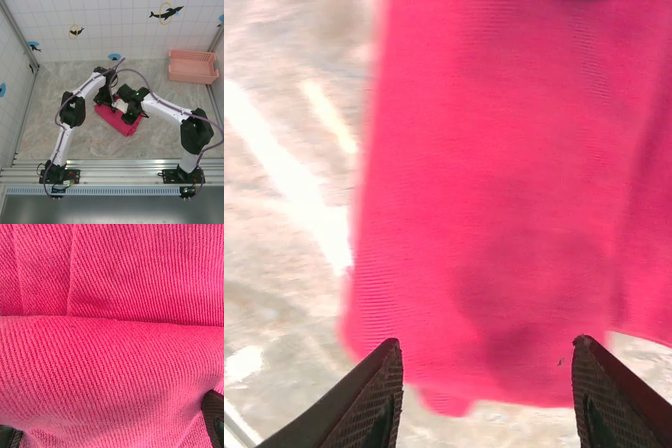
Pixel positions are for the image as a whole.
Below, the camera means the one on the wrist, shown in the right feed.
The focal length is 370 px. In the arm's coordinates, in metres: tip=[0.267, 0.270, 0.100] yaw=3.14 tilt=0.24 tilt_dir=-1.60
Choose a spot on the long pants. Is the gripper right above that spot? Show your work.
Long pants: pixel (533, 182)
Where the gripper would land: (486, 313)
Error right in the picture ~ 0.016 m
Error up in the picture ~ 0.041 m
Picture right, in the arm's axes = (cos(yaw), sin(yaw)) = (cos(3.14), sin(3.14)) = (-1.000, 0.002)
Picture up, in the arm's axes = (-sin(yaw), cos(yaw)) = (-0.002, -1.000)
Move = error right * picture right + error up * picture up = 0.016 * (-1.000, 0.002) + 0.041 * (-0.002, -1.000) = (-0.016, -0.041) m
Target = tip + move = (0.267, 0.270) + (-0.016, -0.041) = (0.251, 0.229) m
Distance to move = sqrt((-0.016)**2 + (-0.041)**2) = 0.044 m
Lined up (within 0.02 m)? 0.044 >= 0.02, so no
